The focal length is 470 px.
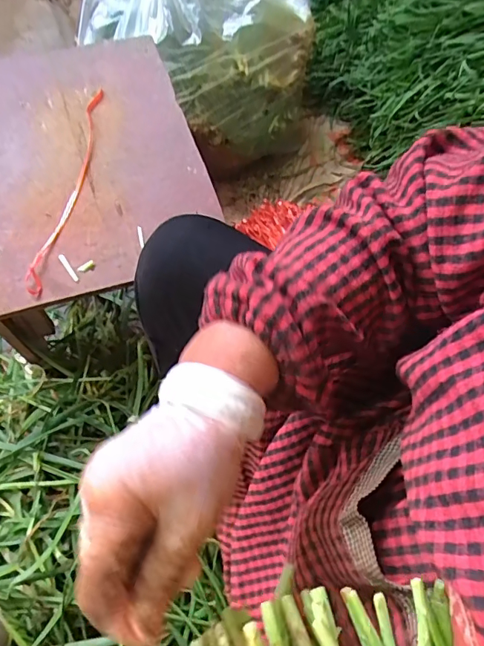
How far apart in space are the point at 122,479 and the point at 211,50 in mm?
824

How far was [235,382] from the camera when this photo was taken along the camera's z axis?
25.2 cm

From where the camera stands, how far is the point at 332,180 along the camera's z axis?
1041 millimetres

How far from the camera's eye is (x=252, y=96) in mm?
906

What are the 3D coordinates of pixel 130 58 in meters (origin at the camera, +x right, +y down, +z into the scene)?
(-0.173, -0.410, 0.722)

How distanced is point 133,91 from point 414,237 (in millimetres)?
566

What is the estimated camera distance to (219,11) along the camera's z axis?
32.20 inches

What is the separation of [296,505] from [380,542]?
0.11 metres

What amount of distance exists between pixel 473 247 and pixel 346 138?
94.0 cm

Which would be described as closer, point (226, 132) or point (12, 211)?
point (12, 211)

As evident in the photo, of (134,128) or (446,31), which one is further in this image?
(446,31)

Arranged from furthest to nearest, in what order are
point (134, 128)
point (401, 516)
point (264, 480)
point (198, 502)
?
1. point (134, 128)
2. point (264, 480)
3. point (401, 516)
4. point (198, 502)

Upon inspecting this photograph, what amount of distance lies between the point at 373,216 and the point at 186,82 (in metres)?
0.73

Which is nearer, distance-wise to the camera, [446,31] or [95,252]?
[95,252]

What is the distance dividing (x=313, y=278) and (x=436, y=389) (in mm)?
92

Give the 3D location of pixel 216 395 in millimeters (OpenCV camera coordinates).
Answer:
(-14, 39, 248)

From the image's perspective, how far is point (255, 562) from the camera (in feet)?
1.53

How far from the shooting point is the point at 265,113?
2.994 ft

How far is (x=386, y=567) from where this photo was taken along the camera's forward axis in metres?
0.29

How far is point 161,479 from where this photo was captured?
22.8cm

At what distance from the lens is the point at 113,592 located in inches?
8.55

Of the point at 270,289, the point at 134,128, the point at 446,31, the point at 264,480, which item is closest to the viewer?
the point at 270,289

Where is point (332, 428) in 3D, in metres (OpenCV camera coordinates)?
(0.070, 0.082, 0.360)
